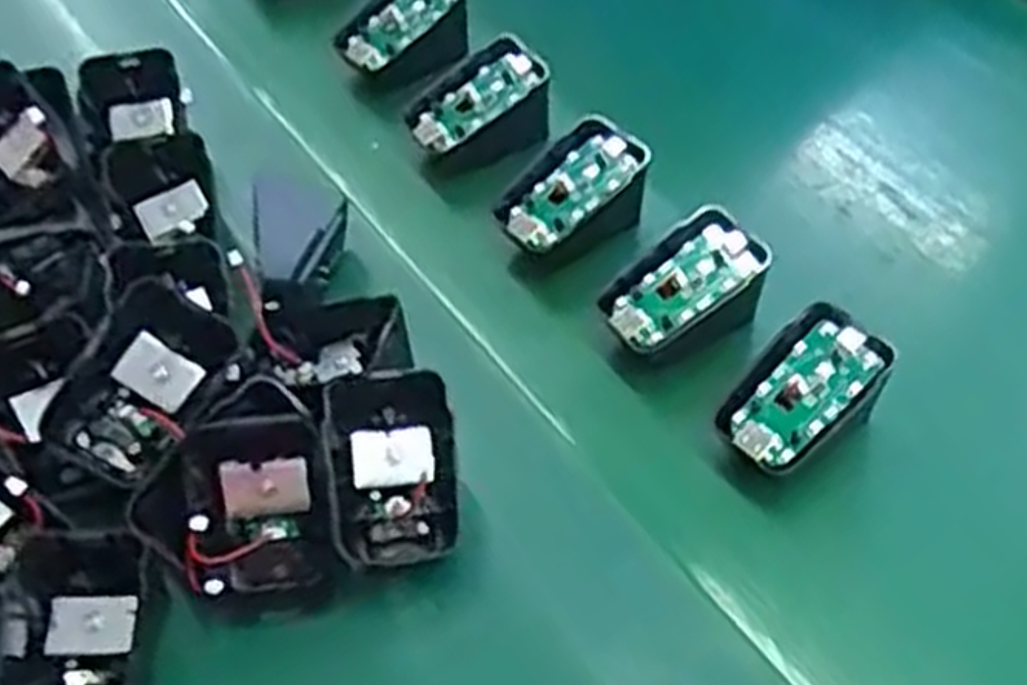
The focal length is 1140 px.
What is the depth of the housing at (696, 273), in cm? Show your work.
Edge pixels: (625, 351), (758, 237)
Real span ≈ 7.4 cm
Span in pixels = √((758 − 625)² + (351 − 237)²) = 175 px
Distance from the camera = focal length × real span / span in pixels = 1140 × 7.4 / 175 = 48.2 cm
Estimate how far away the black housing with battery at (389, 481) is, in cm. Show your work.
Edge pixels: (389, 370), (389, 569)
Real span ≈ 7.1 cm
Span in pixels = 569 − 370 = 199 px
Distance from the camera = focal length × real span / span in pixels = 1140 × 7.1 / 199 = 40.7 cm
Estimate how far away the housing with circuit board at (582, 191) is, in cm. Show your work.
Edge pixels: (638, 139), (523, 255)
Real span ≈ 7.4 cm
Span in pixels = √((638 − 523)² + (255 − 139)²) = 163 px
Distance from the camera = focal length × real span / span in pixels = 1140 × 7.4 / 163 = 51.8 cm
